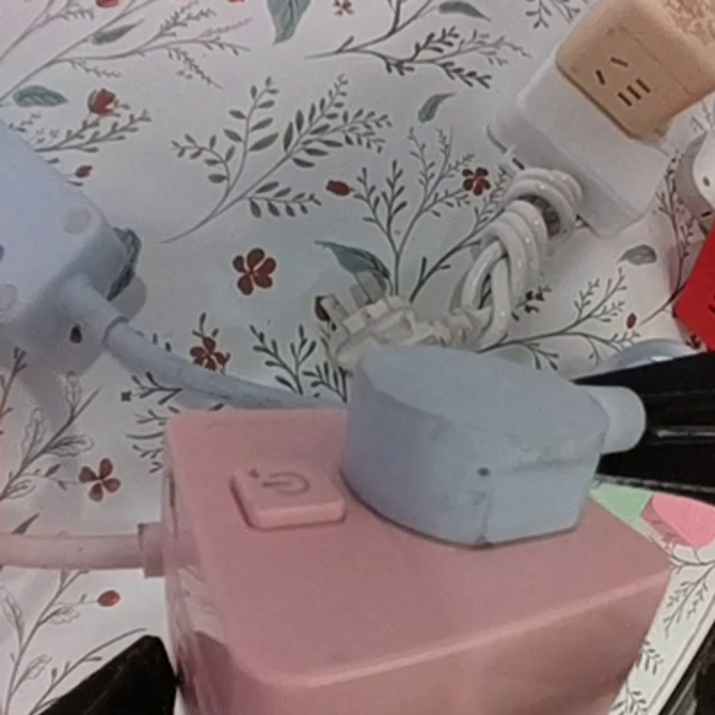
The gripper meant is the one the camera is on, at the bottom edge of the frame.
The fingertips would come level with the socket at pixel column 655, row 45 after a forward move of 0.179 m.
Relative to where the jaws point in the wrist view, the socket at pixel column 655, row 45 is 0.117 m up.
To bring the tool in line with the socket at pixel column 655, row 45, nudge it right.
